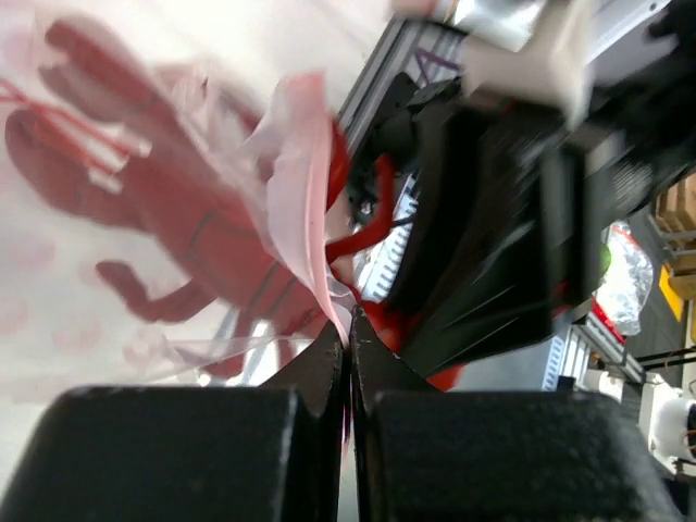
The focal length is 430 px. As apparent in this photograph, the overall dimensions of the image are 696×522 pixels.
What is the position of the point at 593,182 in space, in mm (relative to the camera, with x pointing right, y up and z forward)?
(92, 29, 161)

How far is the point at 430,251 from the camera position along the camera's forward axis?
0.621ft

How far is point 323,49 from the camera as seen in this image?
456mm

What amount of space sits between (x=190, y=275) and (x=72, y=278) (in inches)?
3.04

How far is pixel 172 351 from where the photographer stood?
12.76 inches

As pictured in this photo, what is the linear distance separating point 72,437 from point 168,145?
331 millimetres

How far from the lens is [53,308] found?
282 millimetres

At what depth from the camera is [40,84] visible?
0.29m

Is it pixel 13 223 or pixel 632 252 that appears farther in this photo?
pixel 632 252

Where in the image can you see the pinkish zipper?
[301,175]

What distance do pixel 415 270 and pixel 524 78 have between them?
0.09 m

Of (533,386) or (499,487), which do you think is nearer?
(499,487)

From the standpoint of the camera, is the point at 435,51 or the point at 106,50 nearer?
the point at 106,50

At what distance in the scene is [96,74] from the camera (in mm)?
315

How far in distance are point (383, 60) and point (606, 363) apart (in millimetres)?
667

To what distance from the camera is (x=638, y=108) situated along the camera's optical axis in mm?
178

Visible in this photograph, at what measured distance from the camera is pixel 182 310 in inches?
12.86

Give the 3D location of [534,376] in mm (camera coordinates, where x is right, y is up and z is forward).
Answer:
(278, -180, 638)
